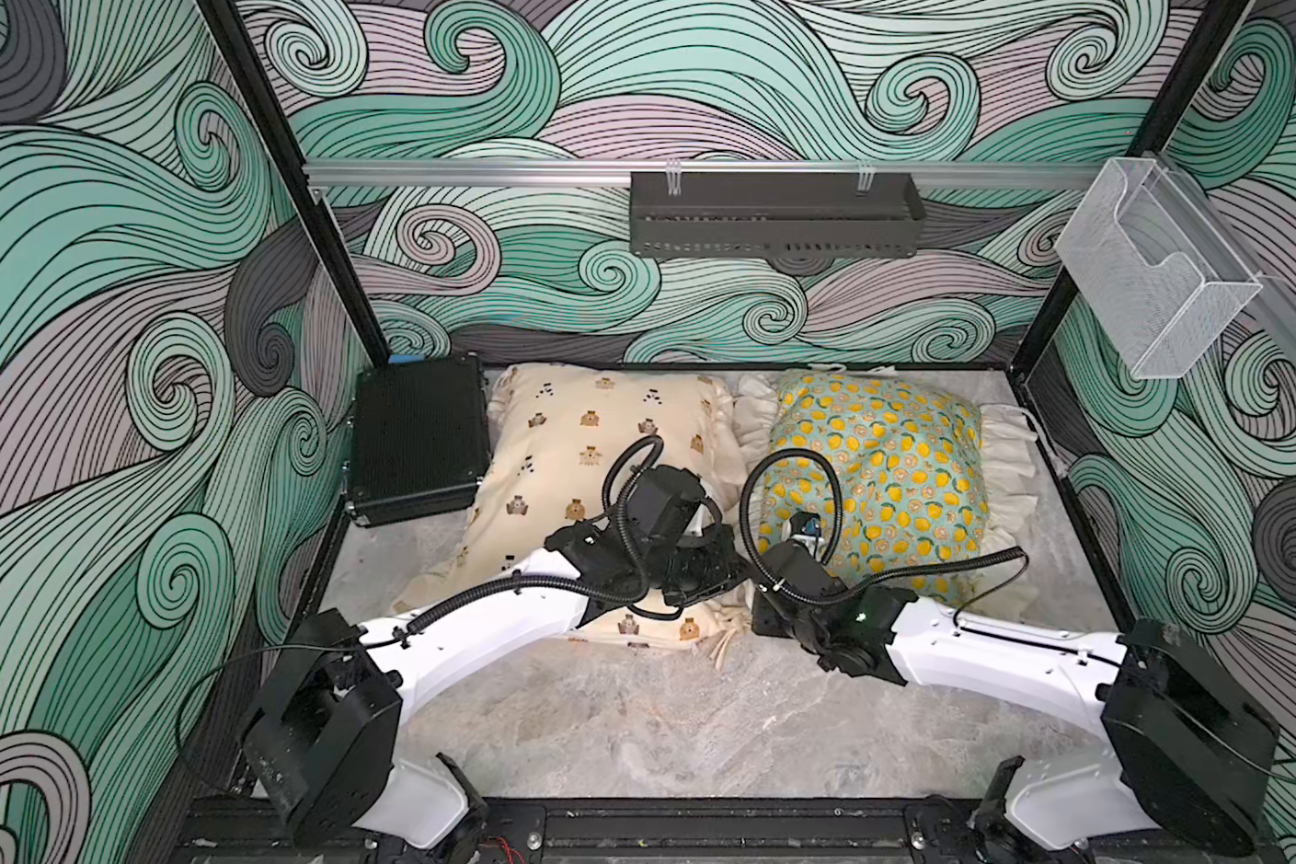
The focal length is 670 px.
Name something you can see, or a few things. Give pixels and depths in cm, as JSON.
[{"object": "black base rail", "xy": [515, 843], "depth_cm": 73.9}]
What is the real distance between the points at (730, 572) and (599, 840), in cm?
35.4
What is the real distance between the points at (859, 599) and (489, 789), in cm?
49.5
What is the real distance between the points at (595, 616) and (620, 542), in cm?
7.1
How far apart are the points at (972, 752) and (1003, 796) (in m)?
0.173
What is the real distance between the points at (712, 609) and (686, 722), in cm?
14.3
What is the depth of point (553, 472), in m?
0.926
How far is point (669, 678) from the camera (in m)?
0.872
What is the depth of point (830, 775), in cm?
79.8
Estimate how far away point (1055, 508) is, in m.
1.045
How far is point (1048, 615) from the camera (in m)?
0.926
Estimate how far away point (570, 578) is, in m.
0.566
